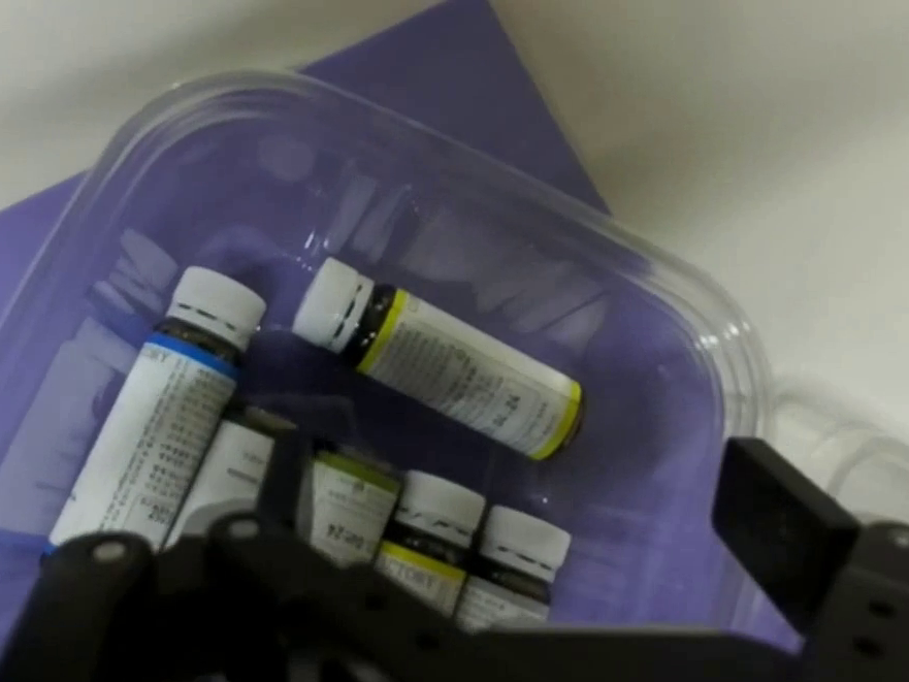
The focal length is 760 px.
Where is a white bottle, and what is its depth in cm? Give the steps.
Location: (160, 424)
Endpoints: (116, 400), (209, 443)
Size in pixels = sqrt((209 - 116)**2 + (443 - 400)**2) = 102 px
Actual size ~ 2.3 cm
Depth = focal length * actual size / size in pixels = 760 * 2.3 / 102 = 17.1 cm
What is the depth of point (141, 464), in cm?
17.1
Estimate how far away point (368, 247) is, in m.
0.212
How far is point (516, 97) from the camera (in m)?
0.232
